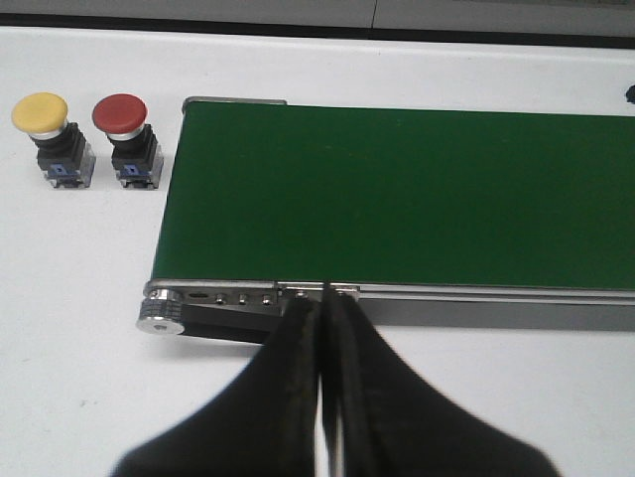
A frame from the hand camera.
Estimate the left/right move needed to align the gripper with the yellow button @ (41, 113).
Left: 197 mm
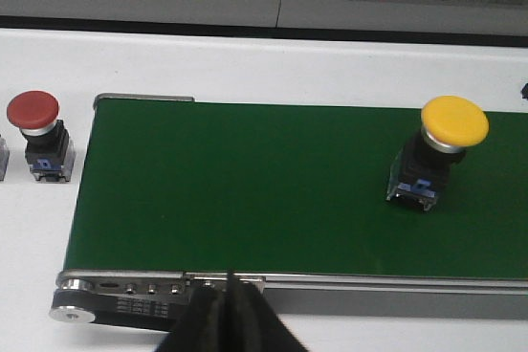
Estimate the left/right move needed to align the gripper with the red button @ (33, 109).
Left: 139 mm
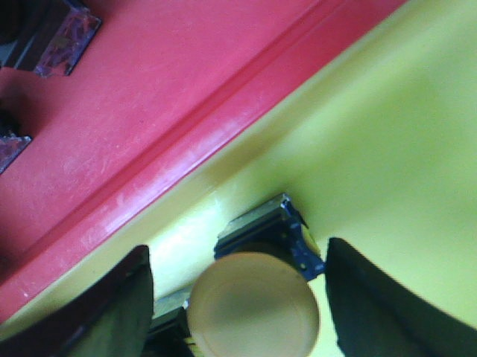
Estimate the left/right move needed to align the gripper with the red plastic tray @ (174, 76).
Left: 30 mm
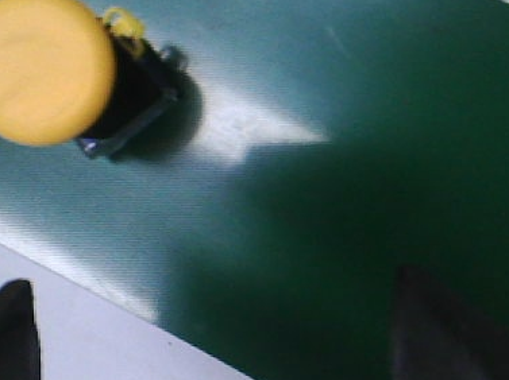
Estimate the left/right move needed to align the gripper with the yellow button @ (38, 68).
Left: 41 mm
